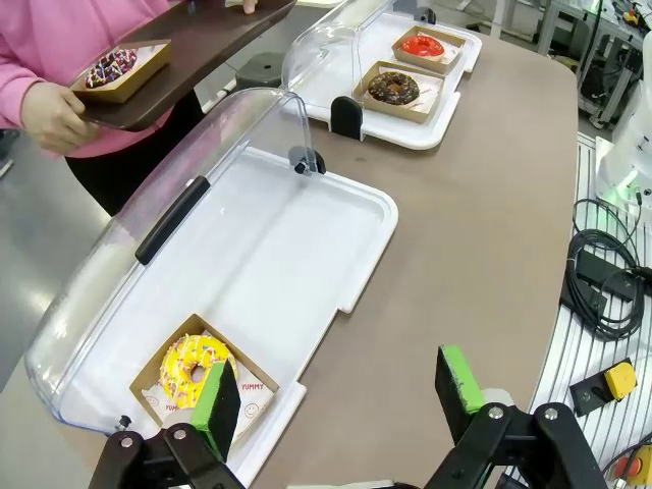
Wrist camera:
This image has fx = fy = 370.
the spot at pixel <576, 268> or the spot at pixel <399, 317> nearer camera = the spot at pixel <399, 317>
the spot at pixel <598, 362> or the spot at pixel <431, 333> nearer camera = the spot at pixel <431, 333>
Euclidean the spot at pixel <371, 325>–the spot at pixel <342, 320> = 1.4 inches
estimated depth of the spot at pixel <371, 325> = 17.3 inches
the spot at pixel <342, 320> z-depth = 17.6 inches
range to the spot at pixel <388, 229> = 18.7 inches
